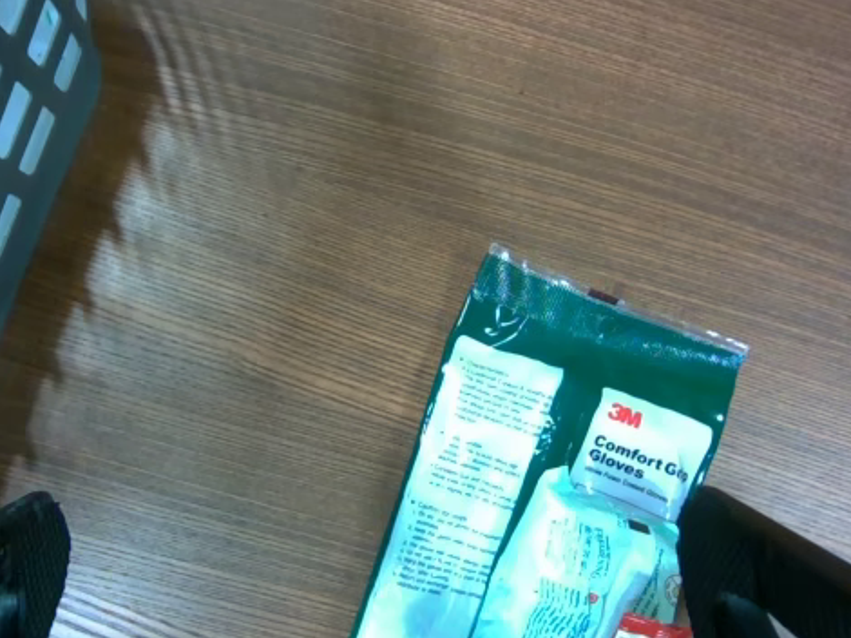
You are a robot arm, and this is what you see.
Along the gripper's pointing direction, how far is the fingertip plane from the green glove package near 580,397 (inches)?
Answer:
6.2
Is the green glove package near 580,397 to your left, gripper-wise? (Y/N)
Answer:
N
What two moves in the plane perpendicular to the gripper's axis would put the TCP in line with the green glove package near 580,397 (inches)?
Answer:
right by 3.8, down by 3.2
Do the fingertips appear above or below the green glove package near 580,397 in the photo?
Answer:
below
